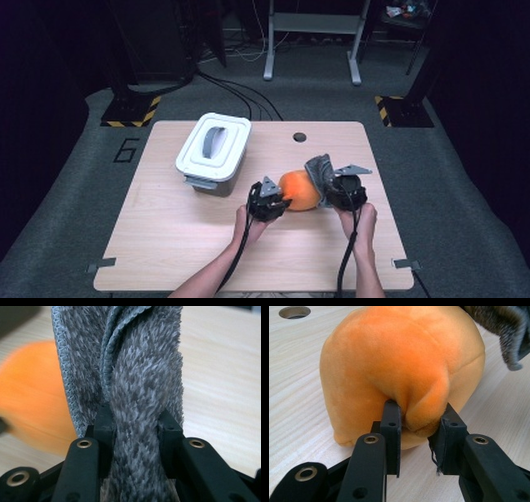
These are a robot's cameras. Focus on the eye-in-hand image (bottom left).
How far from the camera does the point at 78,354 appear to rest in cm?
8.8

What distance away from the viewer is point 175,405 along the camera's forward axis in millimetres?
106

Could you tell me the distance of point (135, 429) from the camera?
0.239 ft

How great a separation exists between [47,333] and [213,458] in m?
0.32

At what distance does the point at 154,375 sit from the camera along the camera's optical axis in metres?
0.08

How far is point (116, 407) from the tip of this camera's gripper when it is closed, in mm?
34

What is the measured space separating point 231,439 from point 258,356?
173mm

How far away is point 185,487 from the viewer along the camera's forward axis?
66 millimetres

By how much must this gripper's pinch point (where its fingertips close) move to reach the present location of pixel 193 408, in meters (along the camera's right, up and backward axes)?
(0.087, 0.000, -0.138)

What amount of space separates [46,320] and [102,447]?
33.1 centimetres

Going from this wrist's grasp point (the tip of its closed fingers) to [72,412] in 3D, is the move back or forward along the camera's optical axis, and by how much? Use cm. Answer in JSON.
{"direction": "back", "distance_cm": 2.1}

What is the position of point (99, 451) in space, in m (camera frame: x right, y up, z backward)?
(-0.012, -0.019, -0.071)

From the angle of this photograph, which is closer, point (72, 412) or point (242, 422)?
point (72, 412)

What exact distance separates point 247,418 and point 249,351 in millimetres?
139

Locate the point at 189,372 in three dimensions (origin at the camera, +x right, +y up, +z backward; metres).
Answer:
(0.091, 0.049, -0.283)

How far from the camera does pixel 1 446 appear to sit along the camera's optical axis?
19.7 cm

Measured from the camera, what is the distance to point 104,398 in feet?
0.31

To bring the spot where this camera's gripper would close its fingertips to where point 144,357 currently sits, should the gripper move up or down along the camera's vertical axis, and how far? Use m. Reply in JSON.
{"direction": "up", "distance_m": 0.027}

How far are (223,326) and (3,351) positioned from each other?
1.299ft

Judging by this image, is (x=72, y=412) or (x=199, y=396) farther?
(x=199, y=396)

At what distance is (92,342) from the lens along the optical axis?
0.295 feet

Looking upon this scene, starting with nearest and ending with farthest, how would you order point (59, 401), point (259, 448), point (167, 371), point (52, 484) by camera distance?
1. point (52, 484)
2. point (167, 371)
3. point (59, 401)
4. point (259, 448)

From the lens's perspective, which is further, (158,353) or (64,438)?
(64,438)

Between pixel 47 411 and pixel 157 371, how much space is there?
77mm

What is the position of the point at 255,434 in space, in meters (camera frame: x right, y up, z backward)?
(0.159, -0.039, -0.241)

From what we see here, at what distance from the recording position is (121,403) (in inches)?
3.05

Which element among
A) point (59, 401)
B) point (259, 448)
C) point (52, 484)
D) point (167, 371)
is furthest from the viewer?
point (259, 448)
